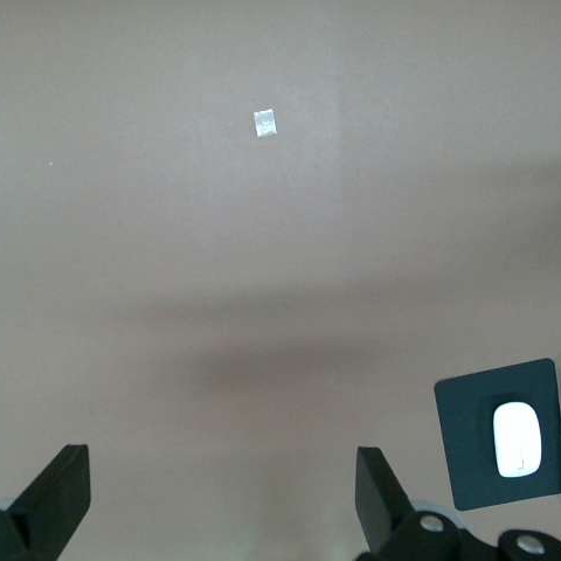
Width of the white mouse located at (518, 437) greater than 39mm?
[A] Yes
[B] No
[A]
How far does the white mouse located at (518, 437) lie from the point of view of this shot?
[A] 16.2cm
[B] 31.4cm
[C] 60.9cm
[C]
